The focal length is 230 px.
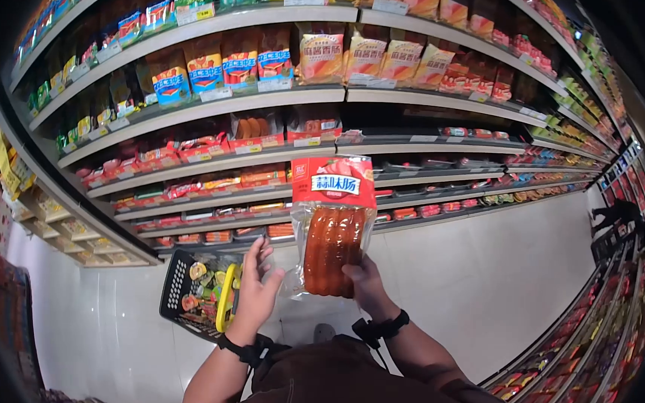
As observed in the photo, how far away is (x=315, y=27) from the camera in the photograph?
443mm

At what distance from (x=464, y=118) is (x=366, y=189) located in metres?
0.87

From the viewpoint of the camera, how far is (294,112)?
75.9 cm

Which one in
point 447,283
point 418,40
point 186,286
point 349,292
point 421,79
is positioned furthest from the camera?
point 447,283

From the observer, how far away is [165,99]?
501mm

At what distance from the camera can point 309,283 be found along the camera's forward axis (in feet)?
1.34

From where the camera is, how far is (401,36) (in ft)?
1.52

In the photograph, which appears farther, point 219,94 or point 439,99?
point 439,99

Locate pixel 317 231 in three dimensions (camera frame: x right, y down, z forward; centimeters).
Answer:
(-0.8, 5.3, 41.5)

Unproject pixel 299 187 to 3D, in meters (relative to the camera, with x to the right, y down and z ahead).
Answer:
(-0.041, -0.025, 0.416)

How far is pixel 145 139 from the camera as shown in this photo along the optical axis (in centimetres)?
65.4

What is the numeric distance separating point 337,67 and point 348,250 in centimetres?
47.0

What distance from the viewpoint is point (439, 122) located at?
0.91 meters

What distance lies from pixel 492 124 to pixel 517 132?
263 mm

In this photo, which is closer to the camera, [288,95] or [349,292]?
[349,292]

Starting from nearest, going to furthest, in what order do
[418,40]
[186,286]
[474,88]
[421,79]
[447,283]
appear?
[418,40]
[421,79]
[474,88]
[186,286]
[447,283]

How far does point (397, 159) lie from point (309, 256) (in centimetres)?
76.0

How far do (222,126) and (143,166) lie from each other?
330 millimetres

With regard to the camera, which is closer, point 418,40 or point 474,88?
point 418,40

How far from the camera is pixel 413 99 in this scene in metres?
0.77

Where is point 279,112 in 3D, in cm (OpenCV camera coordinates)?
(-13.8, -28.6, 69.4)

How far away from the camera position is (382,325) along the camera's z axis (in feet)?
1.21

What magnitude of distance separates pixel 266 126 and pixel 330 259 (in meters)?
0.50
